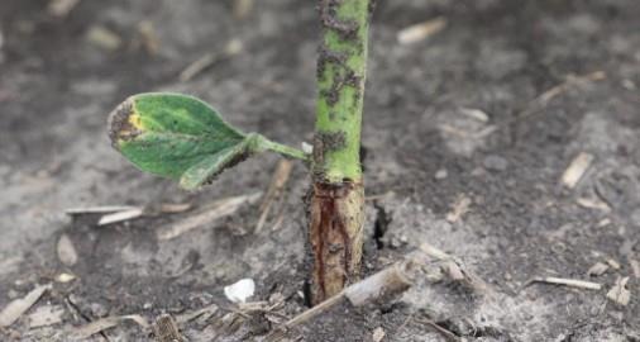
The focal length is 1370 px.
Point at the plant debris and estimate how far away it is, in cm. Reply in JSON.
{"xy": [566, 283], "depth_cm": 23.6}
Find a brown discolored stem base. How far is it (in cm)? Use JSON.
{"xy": [335, 237], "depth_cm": 22.8}
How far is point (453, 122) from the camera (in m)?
0.277
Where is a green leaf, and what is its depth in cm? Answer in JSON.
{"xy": [182, 138], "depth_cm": 22.4}
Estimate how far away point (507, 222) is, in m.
0.250
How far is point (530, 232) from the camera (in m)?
0.248
